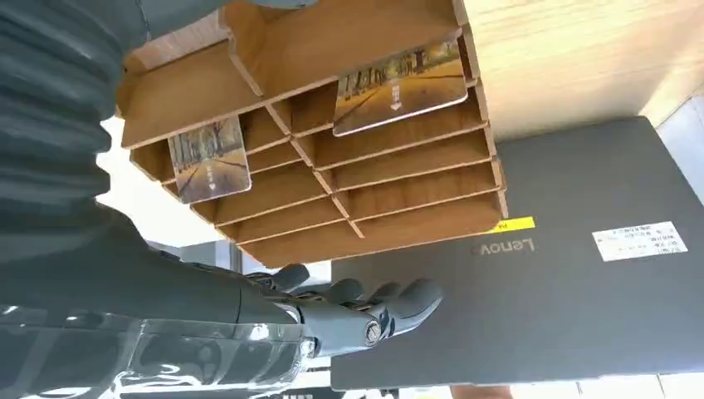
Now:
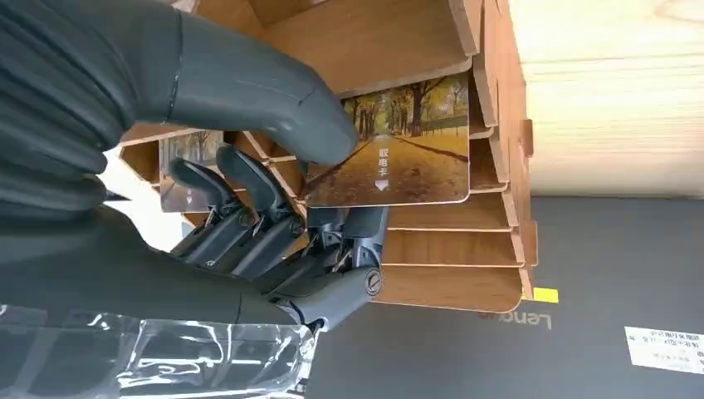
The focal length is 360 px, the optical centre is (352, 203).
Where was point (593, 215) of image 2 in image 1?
[548, 148]
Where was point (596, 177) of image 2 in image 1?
[545, 113]
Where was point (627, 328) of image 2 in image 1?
[594, 234]
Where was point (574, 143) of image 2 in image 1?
[523, 84]
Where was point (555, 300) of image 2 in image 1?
[532, 225]
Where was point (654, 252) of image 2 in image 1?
[603, 167]
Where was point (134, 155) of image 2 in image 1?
[144, 156]
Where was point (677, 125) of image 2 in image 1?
[601, 53]
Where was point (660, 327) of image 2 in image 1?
[619, 227]
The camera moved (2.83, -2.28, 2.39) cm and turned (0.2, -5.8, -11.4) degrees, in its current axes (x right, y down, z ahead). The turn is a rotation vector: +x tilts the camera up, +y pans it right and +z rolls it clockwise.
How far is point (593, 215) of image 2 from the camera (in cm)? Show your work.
Match in image 1: (548, 148)
Lens distortion: small
With the camera's turn undone = (548, 148) rotated by (-0.2, 5.8, 11.4) degrees = (605, 192)
Shift in y = 192 − 215 = -23 px
Pixels from centre = 192 − 203 = -11 px
Depth = (focal length × move down − pixels from centre × move ahead) ÷ shift = (360 × (-2.28) − (-11) × 2.39) ÷ (-23) = (-820.8 − (-26.29)) ÷ (-23) = -794.51 ÷ (-23) = 34.5 cm
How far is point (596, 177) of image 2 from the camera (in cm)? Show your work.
Match in image 1: (545, 113)
Lens distortion: small
With the camera's turn undone = (545, 113) rotated by (-0.2, 5.8, 11.4) degrees = (610, 155)
Shift in y = 155 − 177 = -22 px
Pixels from centre = 155 − 203 = -48 px
Depth = (focal length × move down − pixels from centre × move ahead) ÷ shift = (360 × (-2.28) − (-48) × 2.39) ÷ (-22) = (-820.8 − (-114.72)) ÷ (-22) = -706.08 ÷ (-22) = 32.1 cm
